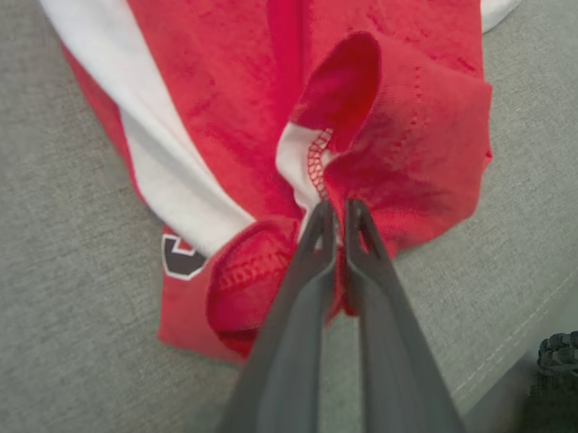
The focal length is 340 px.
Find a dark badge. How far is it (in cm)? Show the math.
Position in the image: (182, 258)
Edge pixels: (161, 247), (196, 273)
Apparent size = √((196 - 161)² + (273 - 247)²) = 44 px
Actual size ≈ 1.3 cm
Distance = focal length · actual size / apparent size = 340 · 1.3 / 44 = 10.0 cm
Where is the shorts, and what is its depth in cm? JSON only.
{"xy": [218, 55], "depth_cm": 11.3}
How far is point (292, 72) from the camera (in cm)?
12.2
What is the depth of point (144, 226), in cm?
10.5
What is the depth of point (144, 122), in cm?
10.0
